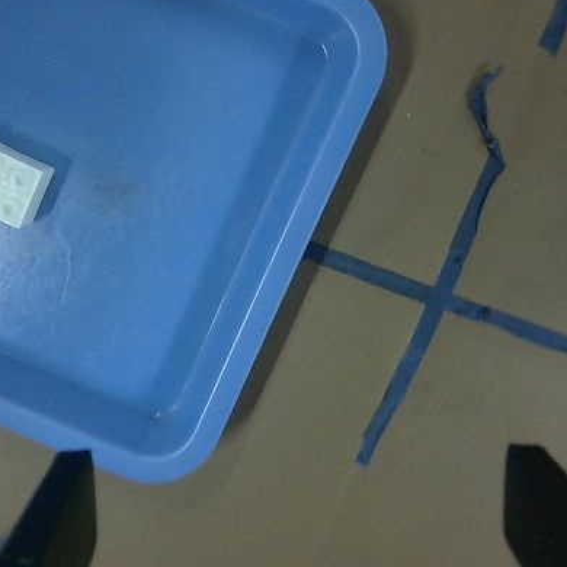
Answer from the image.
**By how much, and which way, is the blue tray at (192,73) off to the side of the gripper?**
4 cm to the left

**On which side, left or right, of the fingers is the block at (7,182)?**
Left

**How far should the end effector advance along its axis to be level with the block at (7,182)?**
18 cm

**How much reach is still needed along the approach axis to get level with the blue tray?**
19 cm

**How far do you have to raise or lower the gripper, in its own frame, to point straight at the blue tray?**
11 cm up

